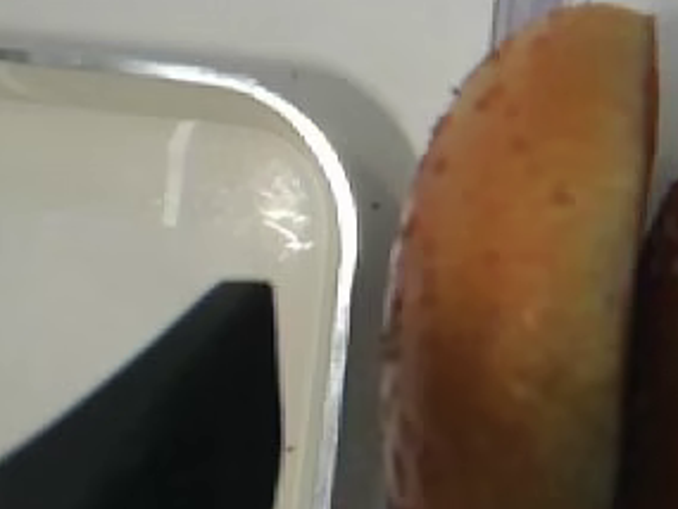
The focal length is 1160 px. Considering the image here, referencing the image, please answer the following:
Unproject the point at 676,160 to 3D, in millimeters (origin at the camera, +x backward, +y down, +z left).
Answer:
(-211, -17, -63)

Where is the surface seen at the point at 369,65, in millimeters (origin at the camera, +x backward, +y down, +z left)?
(-226, -37, -6)

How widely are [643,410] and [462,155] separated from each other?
40 mm

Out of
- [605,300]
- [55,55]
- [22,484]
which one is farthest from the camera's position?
[55,55]

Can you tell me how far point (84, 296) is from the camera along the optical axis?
9.51 inches

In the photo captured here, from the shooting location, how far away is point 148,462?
0.09 meters

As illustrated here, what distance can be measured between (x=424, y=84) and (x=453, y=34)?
1.1cm

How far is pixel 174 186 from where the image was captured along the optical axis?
0.767 ft

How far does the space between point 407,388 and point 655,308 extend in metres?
0.04

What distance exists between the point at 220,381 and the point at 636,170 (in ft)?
0.15

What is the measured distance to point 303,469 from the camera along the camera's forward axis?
23.4 centimetres

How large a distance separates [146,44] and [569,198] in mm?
142

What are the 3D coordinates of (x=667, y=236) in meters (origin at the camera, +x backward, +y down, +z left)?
(-0.147, -0.002, -0.042)

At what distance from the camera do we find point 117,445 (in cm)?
9.0

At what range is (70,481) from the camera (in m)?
0.09

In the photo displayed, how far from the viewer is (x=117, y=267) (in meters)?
0.24

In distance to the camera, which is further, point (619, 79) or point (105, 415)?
point (619, 79)

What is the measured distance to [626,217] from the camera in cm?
11.5

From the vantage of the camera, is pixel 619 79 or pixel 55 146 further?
pixel 55 146

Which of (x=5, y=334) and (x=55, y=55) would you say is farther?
(x=5, y=334)

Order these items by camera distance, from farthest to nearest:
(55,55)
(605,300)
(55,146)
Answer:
(55,146) → (55,55) → (605,300)

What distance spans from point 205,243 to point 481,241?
0.12 meters

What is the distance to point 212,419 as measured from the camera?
102 millimetres
